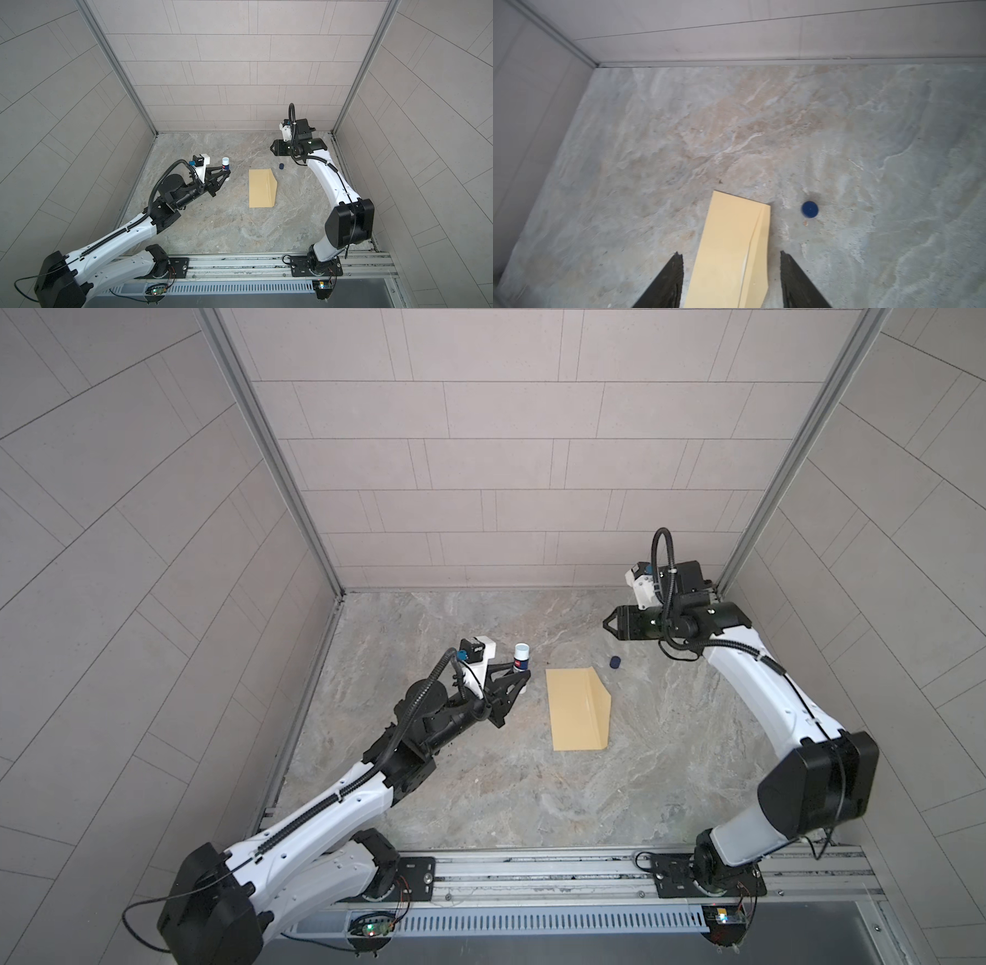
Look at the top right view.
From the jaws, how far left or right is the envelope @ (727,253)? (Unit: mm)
Should be 3 millimetres left.
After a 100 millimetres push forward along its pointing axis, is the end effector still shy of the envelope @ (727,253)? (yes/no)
Yes
